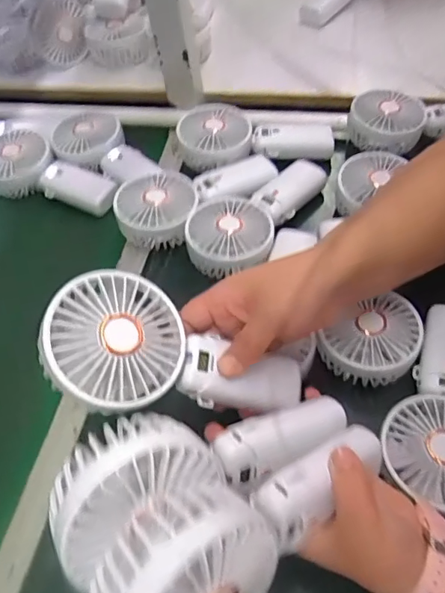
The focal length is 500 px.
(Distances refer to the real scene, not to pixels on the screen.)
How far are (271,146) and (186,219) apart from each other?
0.151 m

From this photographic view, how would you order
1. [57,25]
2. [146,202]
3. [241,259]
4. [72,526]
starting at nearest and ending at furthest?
[72,526]
[241,259]
[146,202]
[57,25]

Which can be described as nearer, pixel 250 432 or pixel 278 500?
pixel 278 500

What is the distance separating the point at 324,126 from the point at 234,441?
17.05 inches

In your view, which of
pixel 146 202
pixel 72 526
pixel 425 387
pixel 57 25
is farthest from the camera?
pixel 57 25

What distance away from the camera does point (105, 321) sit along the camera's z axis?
31.6 cm

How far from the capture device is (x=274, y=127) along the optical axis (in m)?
0.596

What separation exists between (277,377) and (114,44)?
562 mm

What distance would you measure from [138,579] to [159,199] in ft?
1.294

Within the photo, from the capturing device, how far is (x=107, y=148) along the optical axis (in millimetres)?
623

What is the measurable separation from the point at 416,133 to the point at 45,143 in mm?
445

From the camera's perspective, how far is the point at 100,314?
321mm

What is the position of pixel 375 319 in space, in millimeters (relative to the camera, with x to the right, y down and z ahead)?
(130, 19, 423)

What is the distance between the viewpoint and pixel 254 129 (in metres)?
0.605

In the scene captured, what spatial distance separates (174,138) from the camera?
658 millimetres

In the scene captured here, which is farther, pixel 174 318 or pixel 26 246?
pixel 26 246

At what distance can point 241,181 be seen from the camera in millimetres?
558

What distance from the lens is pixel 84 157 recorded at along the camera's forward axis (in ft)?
2.044

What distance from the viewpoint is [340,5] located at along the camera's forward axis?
2.392ft

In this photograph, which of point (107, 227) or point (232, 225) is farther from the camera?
point (107, 227)

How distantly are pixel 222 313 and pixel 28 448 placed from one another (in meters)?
0.335

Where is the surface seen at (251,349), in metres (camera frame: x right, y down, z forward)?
(0.020, 0.036, 0.341)

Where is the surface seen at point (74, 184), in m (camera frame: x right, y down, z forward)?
(-0.174, -0.132, 0.606)
